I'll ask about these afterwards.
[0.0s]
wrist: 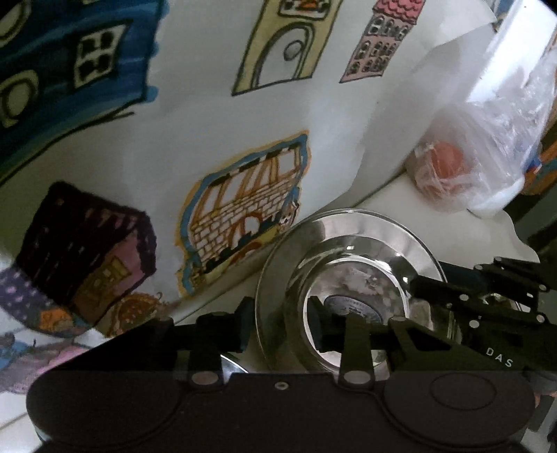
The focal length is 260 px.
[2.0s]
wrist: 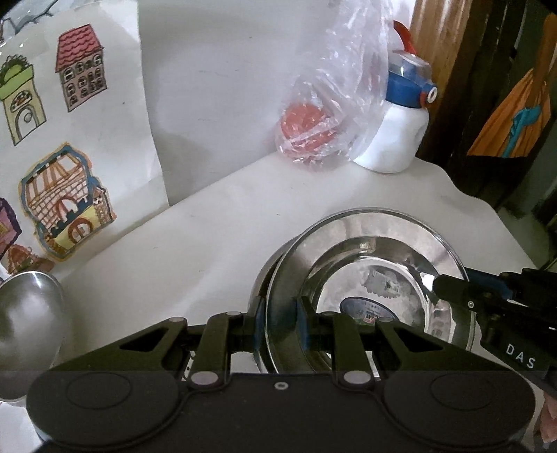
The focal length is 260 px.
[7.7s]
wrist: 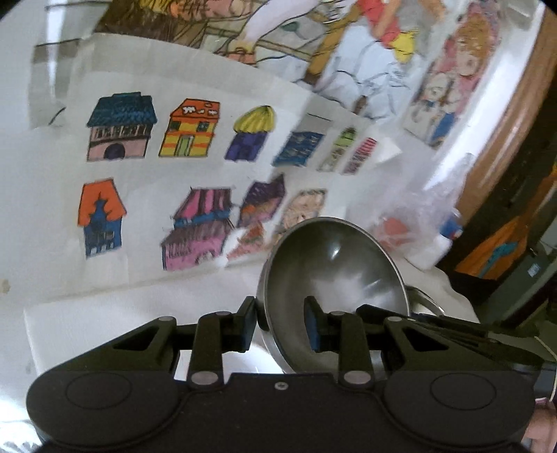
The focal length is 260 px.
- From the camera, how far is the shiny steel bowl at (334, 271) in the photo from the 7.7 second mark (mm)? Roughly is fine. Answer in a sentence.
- The distance from the camera to the shiny steel bowl at (334, 271) in the photo from the 7.7 second mark is 174 mm.
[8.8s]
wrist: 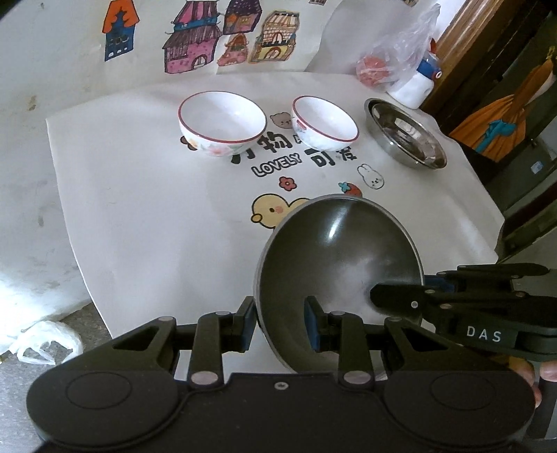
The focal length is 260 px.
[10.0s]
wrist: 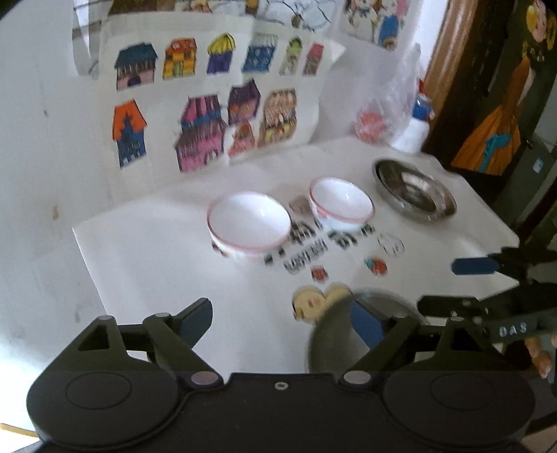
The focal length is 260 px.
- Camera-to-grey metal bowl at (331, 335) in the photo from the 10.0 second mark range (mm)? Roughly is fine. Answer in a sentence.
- The distance between the lens and the grey metal bowl at (331, 335) in the photo from the 10.0 second mark is 184 mm.
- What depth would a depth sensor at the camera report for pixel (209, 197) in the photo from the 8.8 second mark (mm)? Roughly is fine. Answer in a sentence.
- The z-distance from the camera to pixel (209, 197) in the photo from the 8.8 second mark is 224 mm.
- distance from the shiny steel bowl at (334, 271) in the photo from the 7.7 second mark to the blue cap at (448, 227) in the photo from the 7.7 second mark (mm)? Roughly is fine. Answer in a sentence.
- As the crow flies, the shiny steel bowl at (334, 271) in the photo from the 7.7 second mark to the blue cap at (448, 227) in the photo from the 7.7 second mark is 447 mm.
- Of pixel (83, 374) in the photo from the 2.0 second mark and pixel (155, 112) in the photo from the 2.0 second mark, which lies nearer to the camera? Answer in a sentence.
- Looking at pixel (83, 374) in the photo from the 2.0 second mark and pixel (155, 112) in the photo from the 2.0 second mark, what sits nearer the lens is pixel (83, 374) in the photo from the 2.0 second mark.
